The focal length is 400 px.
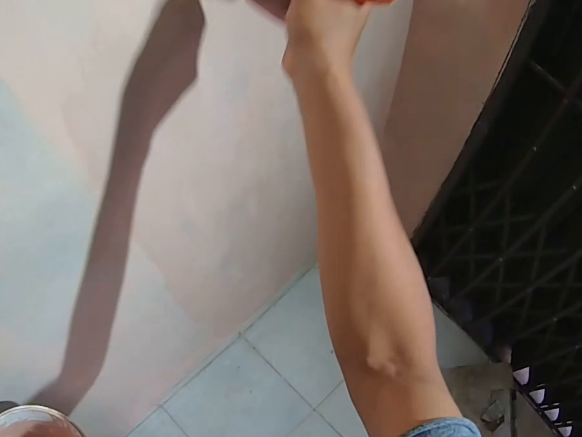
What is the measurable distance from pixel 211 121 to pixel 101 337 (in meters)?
0.44

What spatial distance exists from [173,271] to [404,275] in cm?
51.9

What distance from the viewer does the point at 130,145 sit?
0.44m

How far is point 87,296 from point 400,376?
1.557ft

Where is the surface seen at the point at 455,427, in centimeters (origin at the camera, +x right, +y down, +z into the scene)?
(11.6, 13.1, 22.2)

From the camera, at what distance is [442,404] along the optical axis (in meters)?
0.25

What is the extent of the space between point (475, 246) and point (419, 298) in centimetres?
95.6

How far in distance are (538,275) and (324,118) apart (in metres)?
0.97

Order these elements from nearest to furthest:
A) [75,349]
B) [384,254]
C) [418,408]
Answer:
[418,408]
[384,254]
[75,349]

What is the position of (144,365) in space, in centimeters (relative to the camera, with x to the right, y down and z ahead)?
(-35.3, 35.4, 87.2)

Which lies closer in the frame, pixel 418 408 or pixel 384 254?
pixel 418 408

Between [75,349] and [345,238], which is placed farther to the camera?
[75,349]

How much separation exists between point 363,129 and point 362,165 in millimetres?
29

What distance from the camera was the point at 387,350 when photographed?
0.30 meters

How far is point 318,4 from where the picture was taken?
27.7 cm

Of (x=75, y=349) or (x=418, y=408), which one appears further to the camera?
(x=75, y=349)

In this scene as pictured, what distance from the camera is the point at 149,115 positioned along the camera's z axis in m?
0.44

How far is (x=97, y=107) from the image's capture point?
0.37 m

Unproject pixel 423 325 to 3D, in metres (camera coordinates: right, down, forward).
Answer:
(0.109, 0.081, 0.300)

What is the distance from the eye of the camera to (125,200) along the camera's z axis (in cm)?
49.4

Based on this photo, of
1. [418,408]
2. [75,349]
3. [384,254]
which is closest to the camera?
[418,408]

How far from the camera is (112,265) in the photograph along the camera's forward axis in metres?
0.55

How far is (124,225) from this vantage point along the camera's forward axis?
52.3 centimetres
